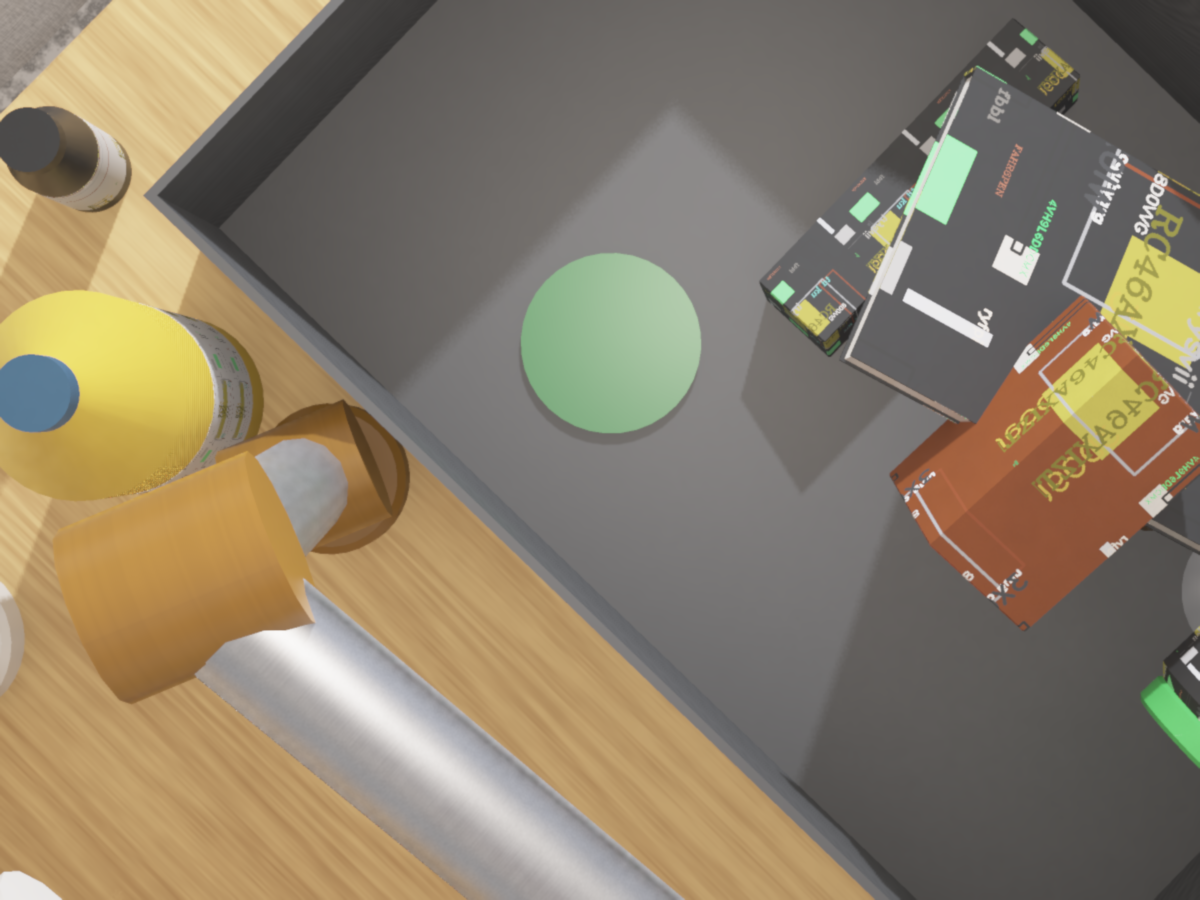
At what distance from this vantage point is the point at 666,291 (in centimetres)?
117.3

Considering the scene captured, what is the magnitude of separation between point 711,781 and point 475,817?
1.611 feet

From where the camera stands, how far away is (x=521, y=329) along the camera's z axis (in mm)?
1177

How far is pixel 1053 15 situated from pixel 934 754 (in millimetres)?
388

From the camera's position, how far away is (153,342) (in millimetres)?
939

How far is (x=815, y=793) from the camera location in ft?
3.871

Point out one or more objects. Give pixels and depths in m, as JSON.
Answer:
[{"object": "box", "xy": [1053, 466], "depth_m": 0.980}]

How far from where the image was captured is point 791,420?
1178 mm

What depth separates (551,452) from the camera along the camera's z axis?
3.863 feet

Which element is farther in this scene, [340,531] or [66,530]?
[340,531]

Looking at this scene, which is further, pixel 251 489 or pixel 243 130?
pixel 243 130

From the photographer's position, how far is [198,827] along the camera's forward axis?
3.878 ft

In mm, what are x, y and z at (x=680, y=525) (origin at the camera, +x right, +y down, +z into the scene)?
(42, 39, 1178)

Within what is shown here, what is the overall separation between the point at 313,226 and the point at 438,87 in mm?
97

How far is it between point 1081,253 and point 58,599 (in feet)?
1.795

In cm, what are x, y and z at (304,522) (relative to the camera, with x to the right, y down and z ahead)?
(-10.8, 2.7, 83.3)

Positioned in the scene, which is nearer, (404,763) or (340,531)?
(404,763)

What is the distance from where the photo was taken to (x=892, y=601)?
3.868 ft
